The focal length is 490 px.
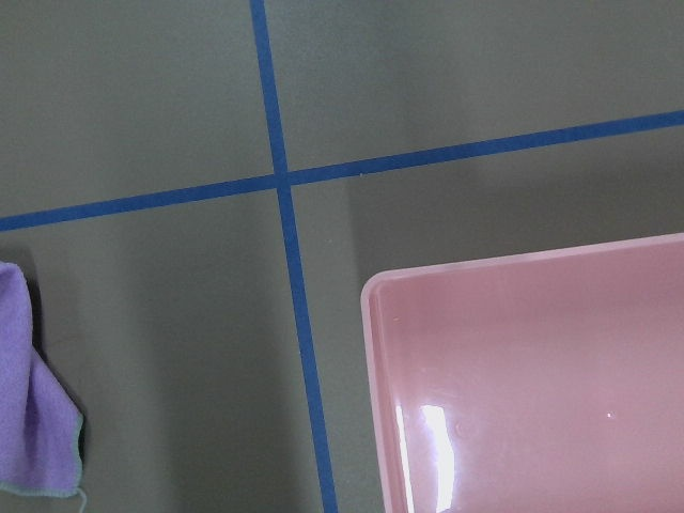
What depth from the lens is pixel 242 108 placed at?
0.358 metres

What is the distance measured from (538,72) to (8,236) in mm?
404

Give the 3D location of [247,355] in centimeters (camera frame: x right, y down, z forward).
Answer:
(-7.0, 7.3, 35.9)

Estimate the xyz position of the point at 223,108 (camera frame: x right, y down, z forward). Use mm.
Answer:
(-87, -106, 358)

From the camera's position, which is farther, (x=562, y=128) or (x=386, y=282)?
(x=562, y=128)

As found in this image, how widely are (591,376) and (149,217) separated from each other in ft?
1.101

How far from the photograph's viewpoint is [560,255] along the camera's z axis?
9.87 inches

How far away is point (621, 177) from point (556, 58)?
0.316ft

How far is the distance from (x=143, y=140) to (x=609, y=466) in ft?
1.330

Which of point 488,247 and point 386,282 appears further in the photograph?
point 488,247

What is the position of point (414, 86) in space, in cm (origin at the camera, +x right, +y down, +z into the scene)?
(5.1, -12.1, 35.3)

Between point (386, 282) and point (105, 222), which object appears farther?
point (105, 222)

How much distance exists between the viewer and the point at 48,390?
1.154 ft

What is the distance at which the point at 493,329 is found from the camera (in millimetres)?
349

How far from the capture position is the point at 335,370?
14.03 inches

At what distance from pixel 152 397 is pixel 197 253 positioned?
0.110 metres

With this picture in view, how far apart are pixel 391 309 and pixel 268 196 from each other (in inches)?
4.74

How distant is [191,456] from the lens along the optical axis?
361 mm

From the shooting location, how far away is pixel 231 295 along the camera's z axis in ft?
1.178

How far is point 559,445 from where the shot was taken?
1.138 ft

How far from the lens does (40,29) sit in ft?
1.191
